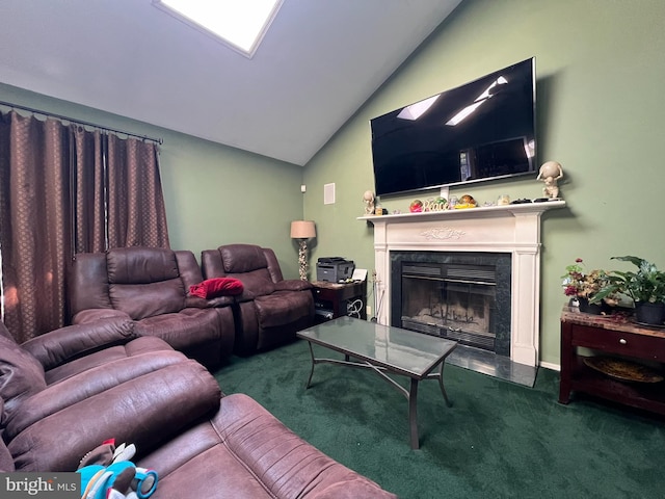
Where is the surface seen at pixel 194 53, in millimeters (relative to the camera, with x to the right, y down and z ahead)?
(-1127, -1603, 2162)

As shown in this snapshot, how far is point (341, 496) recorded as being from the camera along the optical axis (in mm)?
553

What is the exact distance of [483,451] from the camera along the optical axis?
132cm

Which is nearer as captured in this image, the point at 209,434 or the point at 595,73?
the point at 209,434

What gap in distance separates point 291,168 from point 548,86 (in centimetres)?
295

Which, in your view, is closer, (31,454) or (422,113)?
(31,454)

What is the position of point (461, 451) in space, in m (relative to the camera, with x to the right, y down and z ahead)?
(0.65, 1.01, 1.32)

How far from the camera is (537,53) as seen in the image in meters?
2.10

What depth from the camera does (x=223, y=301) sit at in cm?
228

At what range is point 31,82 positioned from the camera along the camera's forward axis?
2014mm

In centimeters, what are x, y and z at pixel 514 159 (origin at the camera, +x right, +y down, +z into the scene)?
(150, -74, 217)

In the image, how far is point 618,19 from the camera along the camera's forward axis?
5.88 ft

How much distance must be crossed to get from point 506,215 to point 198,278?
9.50 feet

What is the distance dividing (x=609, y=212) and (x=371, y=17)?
7.90ft

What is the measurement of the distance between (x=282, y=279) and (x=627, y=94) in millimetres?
3344

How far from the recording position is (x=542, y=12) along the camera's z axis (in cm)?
206

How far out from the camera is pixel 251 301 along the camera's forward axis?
2.48 meters

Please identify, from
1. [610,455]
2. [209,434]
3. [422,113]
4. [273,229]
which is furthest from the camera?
[273,229]

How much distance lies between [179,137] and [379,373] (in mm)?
3082

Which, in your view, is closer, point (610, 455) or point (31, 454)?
point (31, 454)

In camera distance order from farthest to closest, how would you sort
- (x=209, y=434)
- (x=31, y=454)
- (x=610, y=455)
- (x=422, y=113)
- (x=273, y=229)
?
(x=273, y=229) → (x=422, y=113) → (x=610, y=455) → (x=209, y=434) → (x=31, y=454)

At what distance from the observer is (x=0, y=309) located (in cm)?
195

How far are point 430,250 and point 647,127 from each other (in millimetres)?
1649
